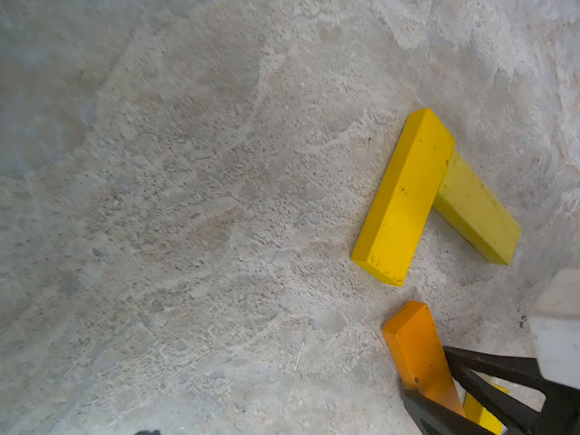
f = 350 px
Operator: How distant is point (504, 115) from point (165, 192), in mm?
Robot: ~233 millimetres
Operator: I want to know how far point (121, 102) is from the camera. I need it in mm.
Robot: ~133 millimetres
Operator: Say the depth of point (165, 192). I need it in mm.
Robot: ~139 millimetres
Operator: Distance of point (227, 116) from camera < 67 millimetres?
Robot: No
